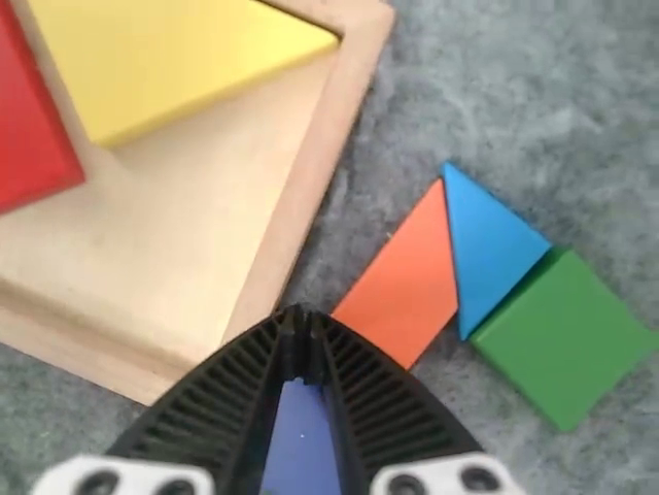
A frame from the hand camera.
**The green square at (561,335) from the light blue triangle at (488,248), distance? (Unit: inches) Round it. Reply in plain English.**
The segment joining the green square and the light blue triangle has a length of 1 in.

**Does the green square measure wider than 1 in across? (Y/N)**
Y

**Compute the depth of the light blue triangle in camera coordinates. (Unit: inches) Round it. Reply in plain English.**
The photo places the light blue triangle at a depth of 5 in.

